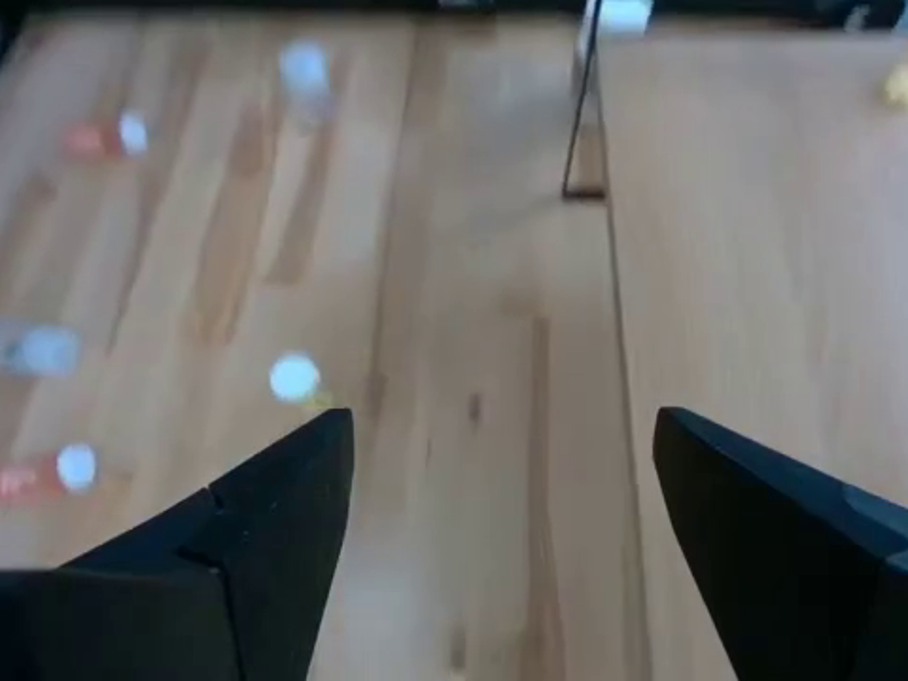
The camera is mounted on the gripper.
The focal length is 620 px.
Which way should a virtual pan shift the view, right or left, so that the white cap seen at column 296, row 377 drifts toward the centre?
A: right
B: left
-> B: left
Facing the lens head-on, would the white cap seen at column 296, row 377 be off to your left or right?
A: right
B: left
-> A: right
